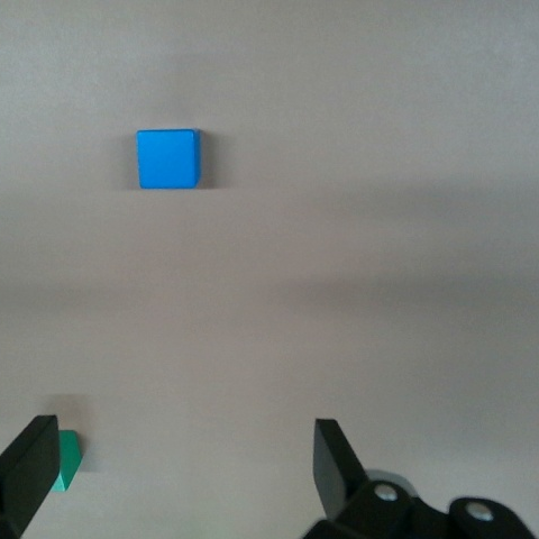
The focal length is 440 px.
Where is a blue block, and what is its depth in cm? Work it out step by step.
Pixel: (167, 152)
Endpoints: (138, 158), (200, 158)
Apparent size = 200 - 138 = 62 px
Physical size ≈ 5.2 cm
Distance = focal length · physical size / apparent size = 440 · 5.2 / 62 = 36.9 cm
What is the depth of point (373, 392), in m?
0.491
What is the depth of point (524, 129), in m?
0.389
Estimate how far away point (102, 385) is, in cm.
51.0
